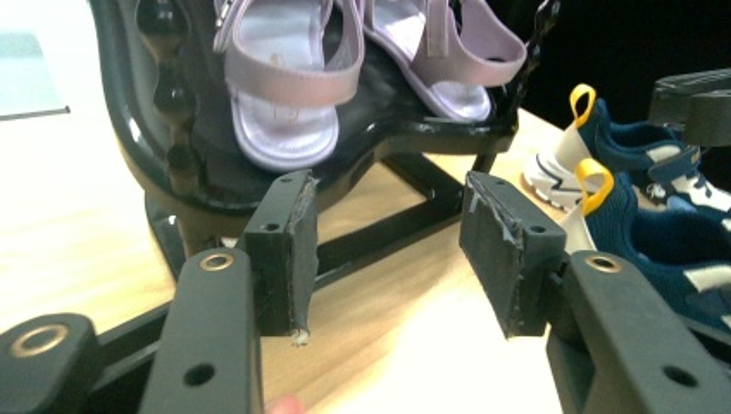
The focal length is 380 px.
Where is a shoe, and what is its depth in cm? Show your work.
Pixel: (288, 88)
Opposite edges: (230, 86), (356, 86)
Size in the image = 356 - 230 = 126 px
True size: about 5.5 cm
Depth = focal length * true size / size in the image = 380 * 5.5 / 126 = 16.6 cm
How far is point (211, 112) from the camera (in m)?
0.19
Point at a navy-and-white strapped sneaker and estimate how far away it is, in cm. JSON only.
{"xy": [640, 149], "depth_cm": 33.8}
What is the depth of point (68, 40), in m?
1.29
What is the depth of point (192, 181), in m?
0.16
